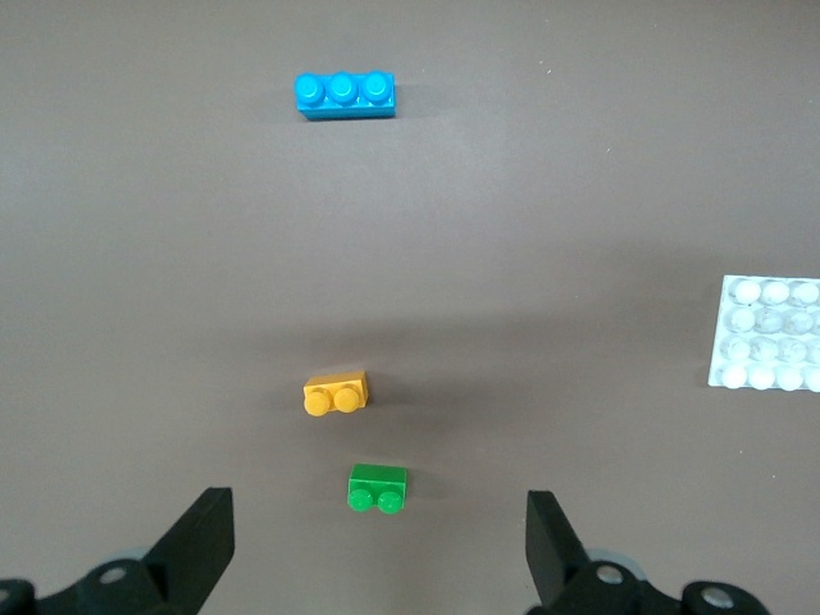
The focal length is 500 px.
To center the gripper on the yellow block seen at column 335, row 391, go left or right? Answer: left
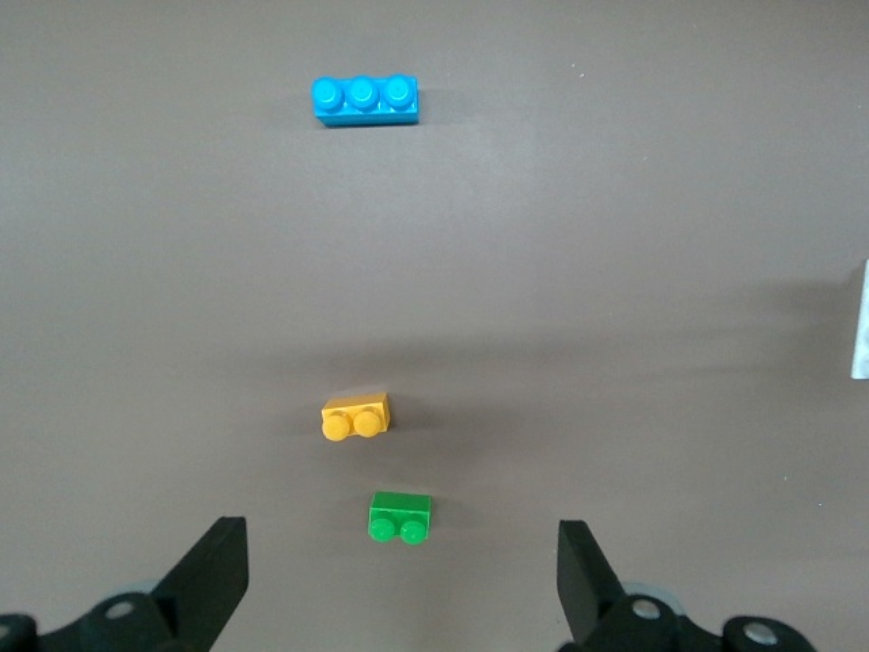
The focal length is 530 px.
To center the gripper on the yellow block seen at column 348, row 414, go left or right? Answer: left
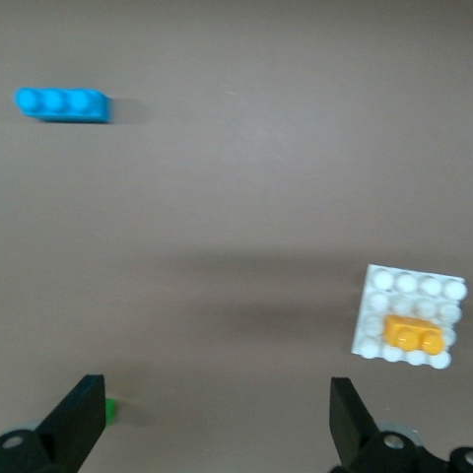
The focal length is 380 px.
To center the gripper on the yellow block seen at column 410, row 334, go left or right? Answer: right
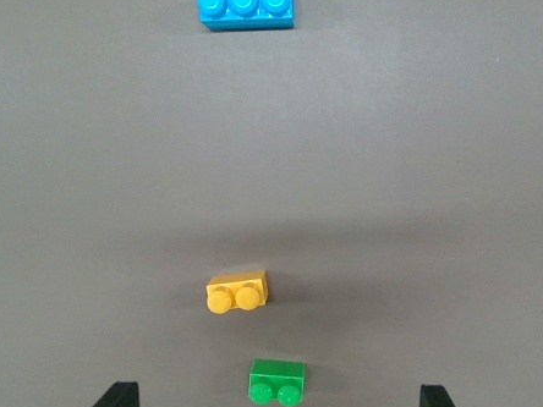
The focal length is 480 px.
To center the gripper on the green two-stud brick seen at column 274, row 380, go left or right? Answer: left
